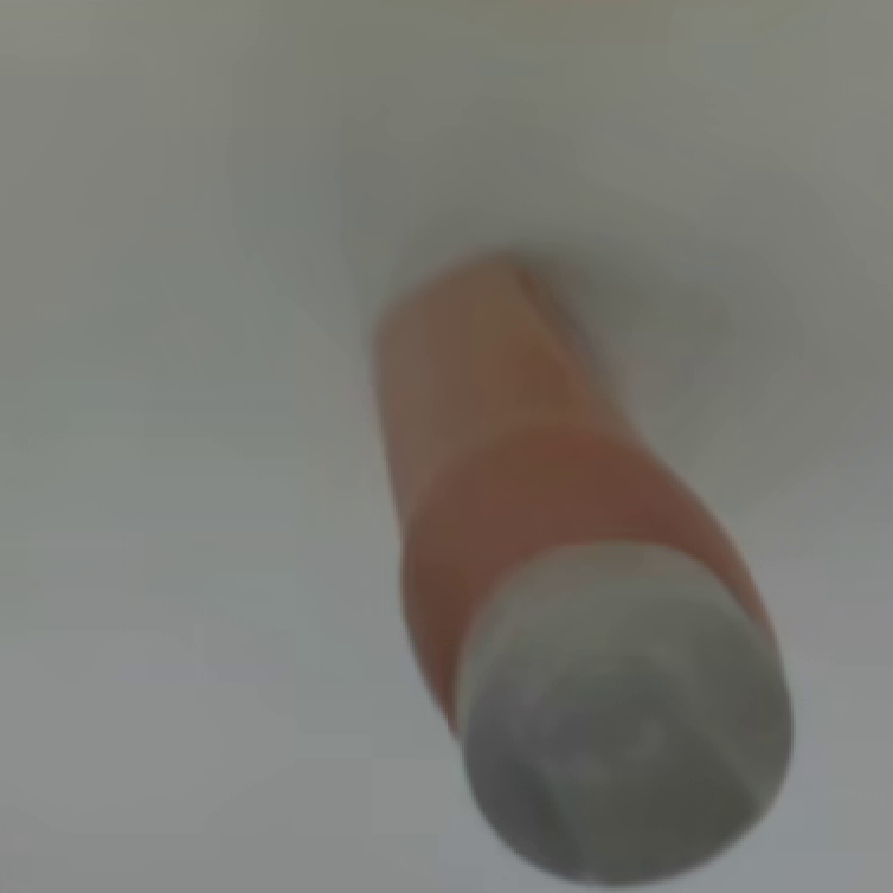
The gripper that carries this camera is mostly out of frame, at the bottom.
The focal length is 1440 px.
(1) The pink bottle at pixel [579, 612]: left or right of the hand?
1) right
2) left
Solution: 1
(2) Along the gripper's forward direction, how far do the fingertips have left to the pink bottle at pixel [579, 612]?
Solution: 2.4 cm
